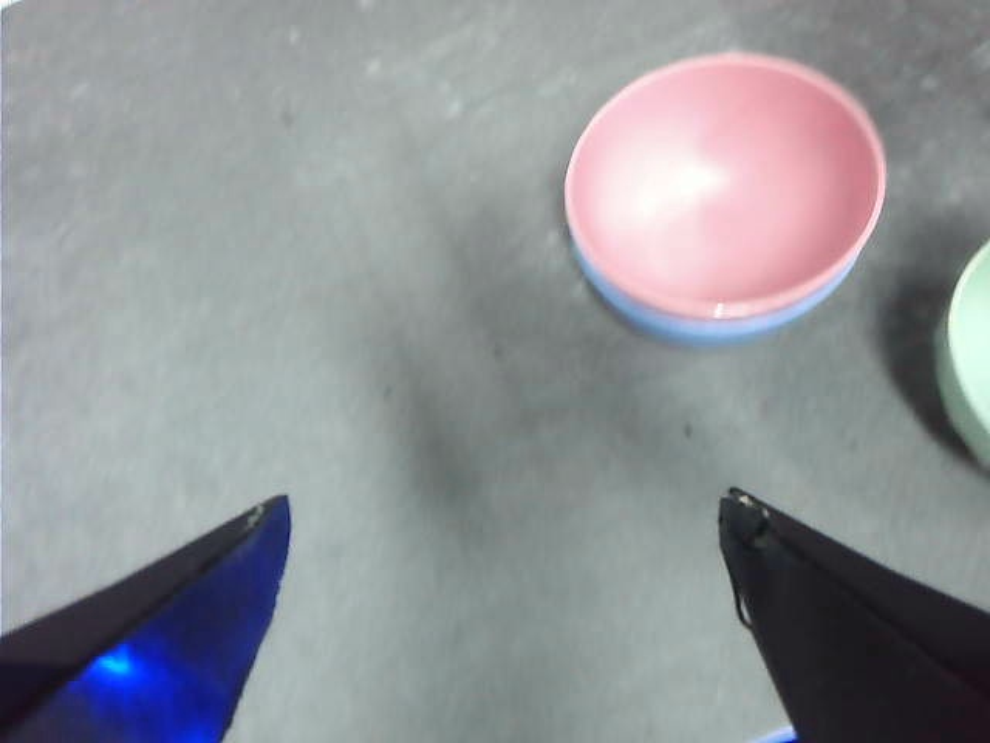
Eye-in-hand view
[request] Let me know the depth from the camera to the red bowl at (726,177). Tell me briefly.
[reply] Somewhere near 426 millimeters.
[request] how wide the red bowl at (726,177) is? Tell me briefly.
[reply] roughly 162 millimeters
